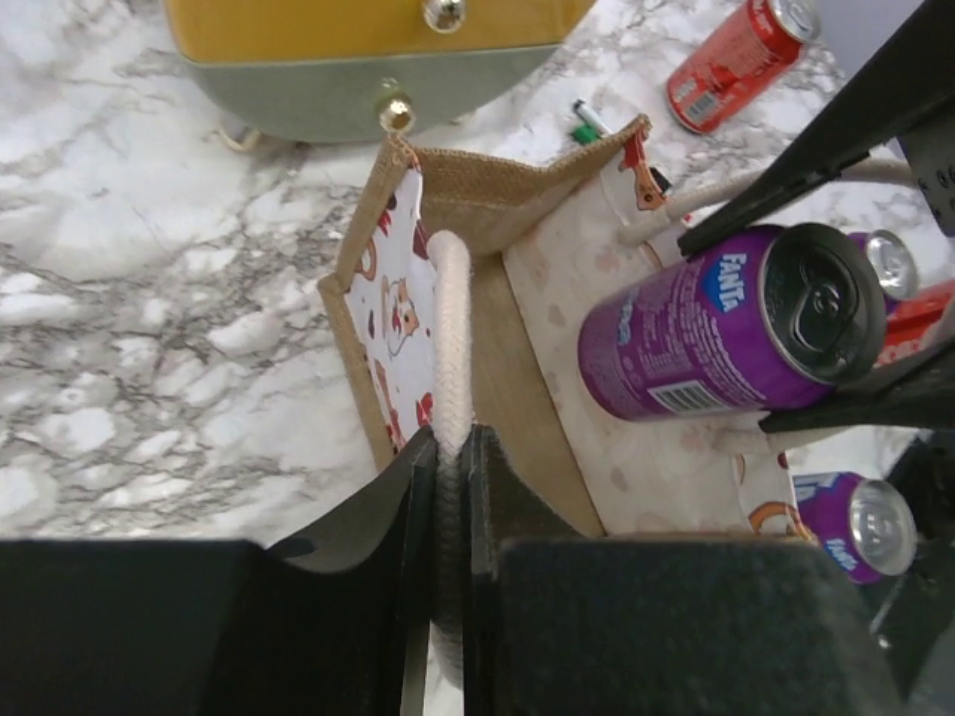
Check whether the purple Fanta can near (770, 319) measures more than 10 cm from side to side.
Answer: No.
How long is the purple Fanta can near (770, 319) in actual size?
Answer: About 12.0 cm.
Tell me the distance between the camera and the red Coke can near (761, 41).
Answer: About 43.4 cm.
